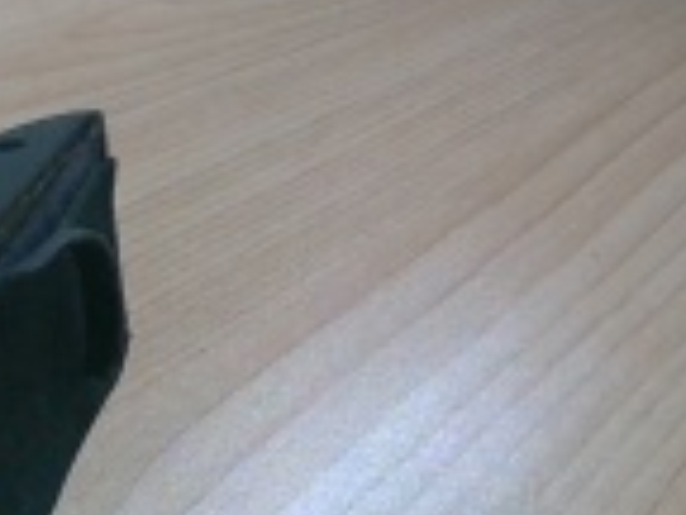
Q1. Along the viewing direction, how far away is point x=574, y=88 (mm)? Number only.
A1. 269

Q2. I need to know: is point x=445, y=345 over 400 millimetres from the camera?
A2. No.

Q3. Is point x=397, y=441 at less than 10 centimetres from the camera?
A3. No.

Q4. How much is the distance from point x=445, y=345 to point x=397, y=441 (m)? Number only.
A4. 0.025

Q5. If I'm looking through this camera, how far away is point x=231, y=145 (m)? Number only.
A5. 0.237

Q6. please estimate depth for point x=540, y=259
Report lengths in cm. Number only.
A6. 22.6

